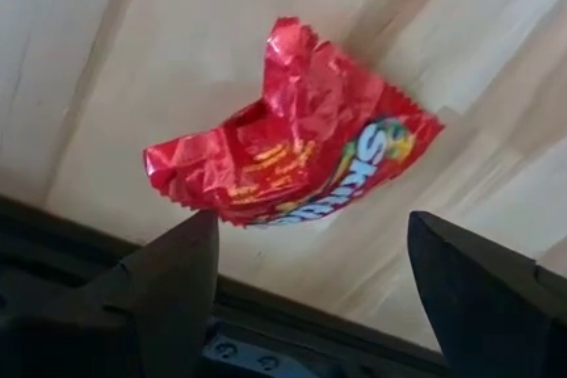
How big is the gap between the gripper tips and the red candy wrapper at (332, 133)? Roughly is fine. Use a full sentence.
Answer: From the end effector fingertips to the red candy wrapper at (332, 133) it is 0.03 m.
